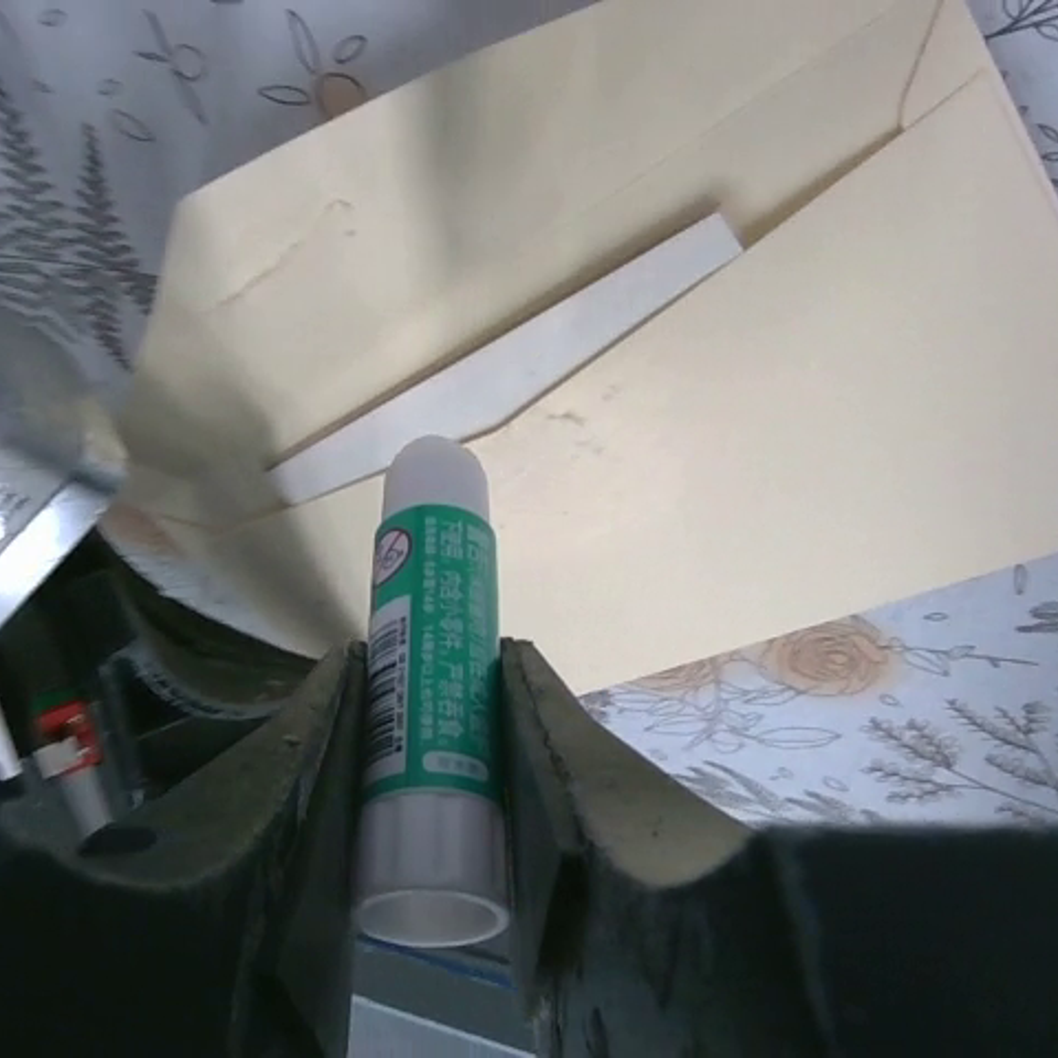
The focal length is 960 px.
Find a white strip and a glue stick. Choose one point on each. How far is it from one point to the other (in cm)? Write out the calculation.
White strip: at (532, 355), depth ~ 20.2 cm
Glue stick: at (430, 596), depth ~ 13.4 cm
Difference across the image ~ 5.1 cm
Depth difference = 20.2 - 13.4 = 6.8 cm
Total distance = sqrt(difference across the image**2 + depth difference**2) = sqrt(5.1**2 + 6.8**2) = 8.5 cm
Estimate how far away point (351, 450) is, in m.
0.23
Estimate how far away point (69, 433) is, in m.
0.14
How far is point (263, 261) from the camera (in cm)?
20.7
